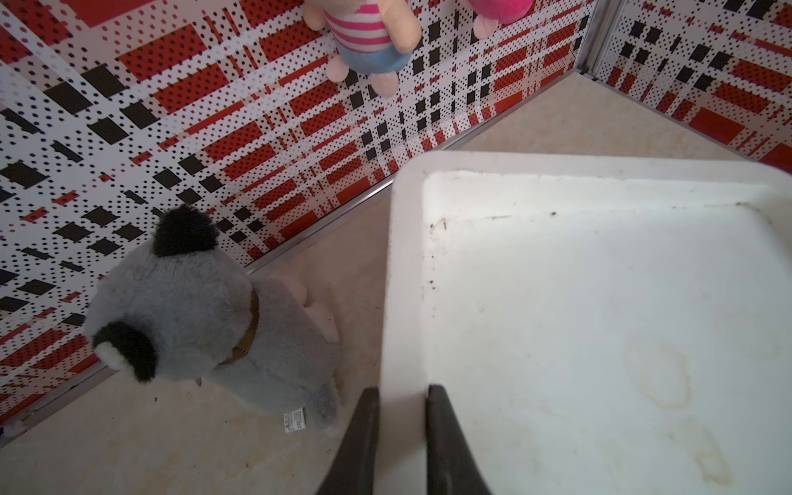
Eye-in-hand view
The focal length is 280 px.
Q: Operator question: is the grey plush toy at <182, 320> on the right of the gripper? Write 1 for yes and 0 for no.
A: 0
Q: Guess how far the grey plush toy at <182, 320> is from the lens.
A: around 8.4 inches
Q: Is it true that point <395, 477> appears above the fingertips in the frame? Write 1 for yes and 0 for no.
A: 0
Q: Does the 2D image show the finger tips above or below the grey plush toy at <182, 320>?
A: below
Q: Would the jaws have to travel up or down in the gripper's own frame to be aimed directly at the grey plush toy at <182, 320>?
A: down
